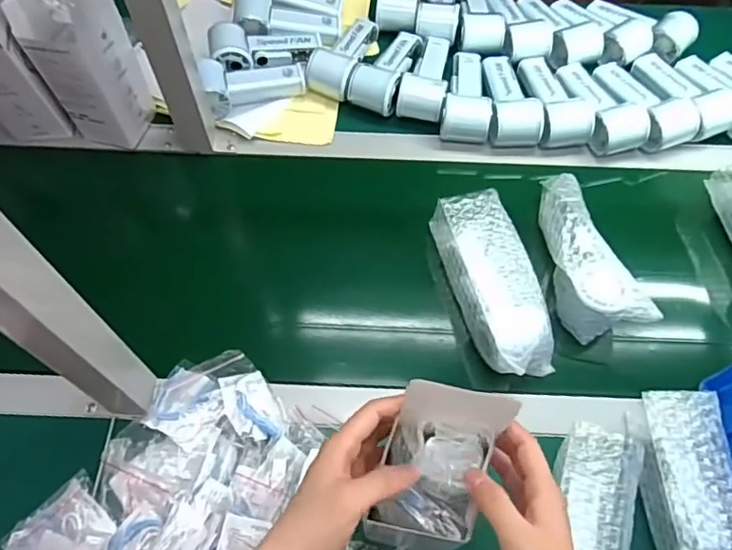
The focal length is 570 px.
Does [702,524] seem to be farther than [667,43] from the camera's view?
No

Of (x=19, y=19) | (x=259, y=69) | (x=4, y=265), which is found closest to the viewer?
(x=4, y=265)

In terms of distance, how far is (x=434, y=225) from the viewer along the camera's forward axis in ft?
2.155

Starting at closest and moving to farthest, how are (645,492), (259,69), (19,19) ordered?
(645,492) → (19,19) → (259,69)

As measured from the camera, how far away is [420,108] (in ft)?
2.379

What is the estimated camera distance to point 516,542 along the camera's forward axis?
0.334 metres

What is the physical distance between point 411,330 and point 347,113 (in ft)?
1.047

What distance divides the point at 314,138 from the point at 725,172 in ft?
1.633

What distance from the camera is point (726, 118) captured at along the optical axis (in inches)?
28.01

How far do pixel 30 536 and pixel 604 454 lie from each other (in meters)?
0.507

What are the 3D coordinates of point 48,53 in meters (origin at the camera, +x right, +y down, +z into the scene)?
(-0.342, -0.239, 0.610)

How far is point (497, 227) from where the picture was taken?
0.612 metres

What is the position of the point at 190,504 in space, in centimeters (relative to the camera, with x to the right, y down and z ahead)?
(-14.8, 19.3, 48.2)

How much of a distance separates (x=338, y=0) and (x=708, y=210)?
57.8cm

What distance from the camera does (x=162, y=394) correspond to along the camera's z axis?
567 mm

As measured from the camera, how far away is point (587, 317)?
606 mm

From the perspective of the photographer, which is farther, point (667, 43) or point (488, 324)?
point (667, 43)

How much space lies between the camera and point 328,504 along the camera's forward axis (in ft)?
1.140

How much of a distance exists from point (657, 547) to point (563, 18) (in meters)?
0.674

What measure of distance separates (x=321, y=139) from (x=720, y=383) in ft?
1.727

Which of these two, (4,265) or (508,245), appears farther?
(508,245)

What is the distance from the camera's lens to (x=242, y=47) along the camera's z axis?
2.457 ft

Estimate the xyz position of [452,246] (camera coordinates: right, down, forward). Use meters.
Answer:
(0.095, -0.031, 0.621)
